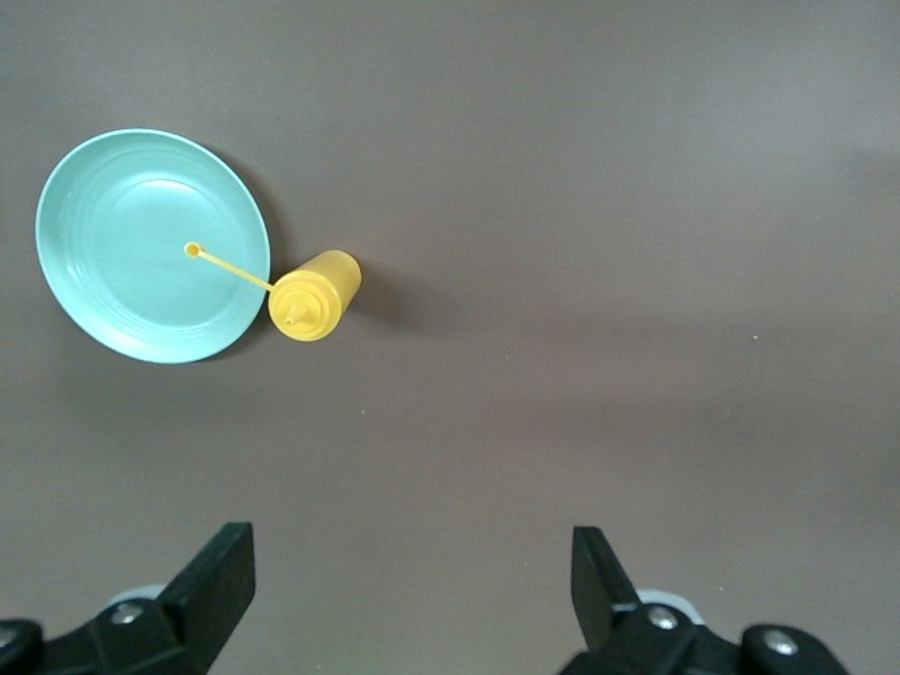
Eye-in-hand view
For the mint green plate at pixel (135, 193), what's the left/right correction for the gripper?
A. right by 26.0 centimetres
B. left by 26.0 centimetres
B. left by 26.0 centimetres
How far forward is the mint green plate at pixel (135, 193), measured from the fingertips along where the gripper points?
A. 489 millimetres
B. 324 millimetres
B. 324 millimetres
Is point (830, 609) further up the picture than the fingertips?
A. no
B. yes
A. no
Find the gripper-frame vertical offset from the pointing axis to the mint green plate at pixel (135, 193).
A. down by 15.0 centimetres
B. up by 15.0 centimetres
B. up by 15.0 centimetres
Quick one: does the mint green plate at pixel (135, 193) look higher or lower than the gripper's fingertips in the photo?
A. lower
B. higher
B. higher
